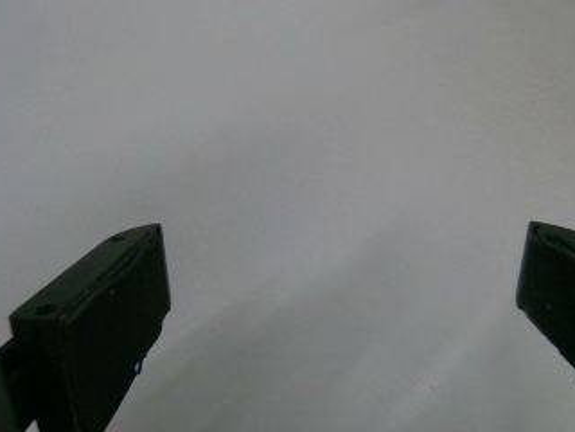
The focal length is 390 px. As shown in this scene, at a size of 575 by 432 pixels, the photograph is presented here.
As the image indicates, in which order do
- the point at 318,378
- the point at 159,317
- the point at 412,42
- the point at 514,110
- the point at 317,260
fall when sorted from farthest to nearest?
1. the point at 412,42
2. the point at 514,110
3. the point at 317,260
4. the point at 318,378
5. the point at 159,317

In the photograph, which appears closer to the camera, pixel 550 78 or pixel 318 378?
pixel 318 378

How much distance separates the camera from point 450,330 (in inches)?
5.29

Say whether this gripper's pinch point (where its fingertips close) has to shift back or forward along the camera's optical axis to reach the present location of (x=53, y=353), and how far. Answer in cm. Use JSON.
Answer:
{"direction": "back", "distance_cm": 5.5}

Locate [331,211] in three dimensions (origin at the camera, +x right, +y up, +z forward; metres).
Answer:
(0.018, 0.002, 0.160)

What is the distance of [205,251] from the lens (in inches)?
5.80

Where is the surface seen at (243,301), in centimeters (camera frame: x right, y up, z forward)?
(-1.5, -3.0, 13.7)

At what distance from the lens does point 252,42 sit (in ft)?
0.729

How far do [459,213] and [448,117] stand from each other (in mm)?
60

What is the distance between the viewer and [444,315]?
13.7 cm

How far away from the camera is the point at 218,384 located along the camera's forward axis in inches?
4.78

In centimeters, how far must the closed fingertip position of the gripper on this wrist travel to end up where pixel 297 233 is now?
4.2

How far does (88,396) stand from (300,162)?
0.128 meters

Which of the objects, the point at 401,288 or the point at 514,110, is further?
the point at 514,110

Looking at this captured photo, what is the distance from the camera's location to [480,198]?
168 millimetres

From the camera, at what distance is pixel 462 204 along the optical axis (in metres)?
0.166

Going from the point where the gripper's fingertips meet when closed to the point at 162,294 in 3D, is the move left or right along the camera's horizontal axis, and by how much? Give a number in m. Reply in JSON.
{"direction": "left", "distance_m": 0.043}

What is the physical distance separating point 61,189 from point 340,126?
12.4 centimetres

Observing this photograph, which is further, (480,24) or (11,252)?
(480,24)

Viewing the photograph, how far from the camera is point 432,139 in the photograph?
0.187 meters

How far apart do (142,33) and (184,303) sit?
6.45 inches

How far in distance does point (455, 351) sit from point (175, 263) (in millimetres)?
103

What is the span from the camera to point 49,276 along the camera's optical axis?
0.452ft

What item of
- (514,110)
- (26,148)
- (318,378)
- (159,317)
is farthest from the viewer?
(514,110)

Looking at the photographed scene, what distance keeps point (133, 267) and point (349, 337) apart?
81mm

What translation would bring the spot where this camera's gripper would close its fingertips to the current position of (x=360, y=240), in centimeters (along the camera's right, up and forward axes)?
(1.5, -0.2, 4.0)

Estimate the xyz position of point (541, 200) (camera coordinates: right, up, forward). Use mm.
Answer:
(114, 7, 169)
